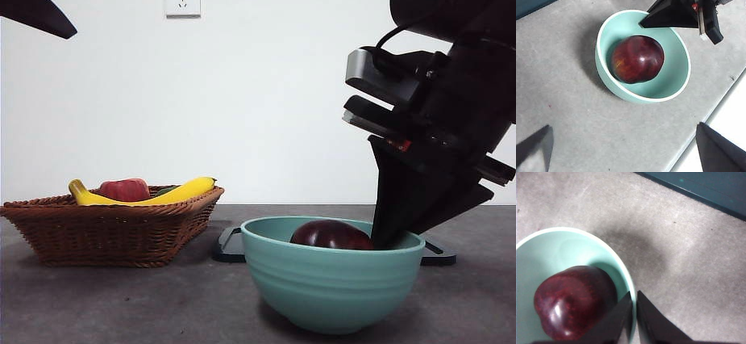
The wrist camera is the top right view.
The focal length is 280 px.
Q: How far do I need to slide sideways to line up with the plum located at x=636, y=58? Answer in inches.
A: Approximately 0.5 inches to the right.
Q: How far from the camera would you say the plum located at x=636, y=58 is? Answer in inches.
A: Approximately 12.6 inches.
